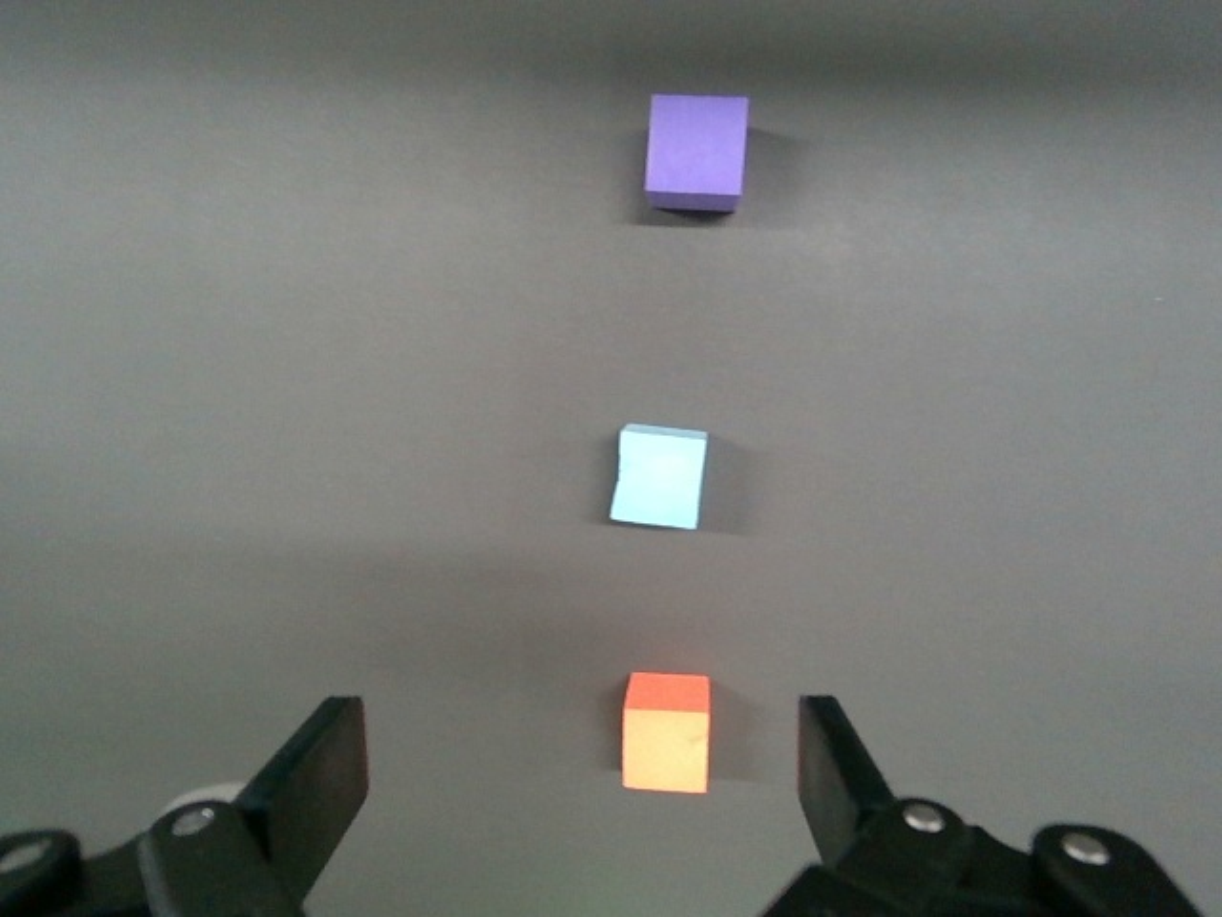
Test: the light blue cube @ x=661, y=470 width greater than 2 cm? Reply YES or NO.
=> YES
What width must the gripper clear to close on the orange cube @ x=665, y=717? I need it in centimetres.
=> 6.1 cm
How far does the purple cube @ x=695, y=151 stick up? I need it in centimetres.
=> 6.1 cm
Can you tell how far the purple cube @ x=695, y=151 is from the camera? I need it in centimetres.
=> 46.6 cm
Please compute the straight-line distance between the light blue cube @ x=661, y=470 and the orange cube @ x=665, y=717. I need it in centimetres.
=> 17.6 cm
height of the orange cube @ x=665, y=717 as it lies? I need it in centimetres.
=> 6.2 cm
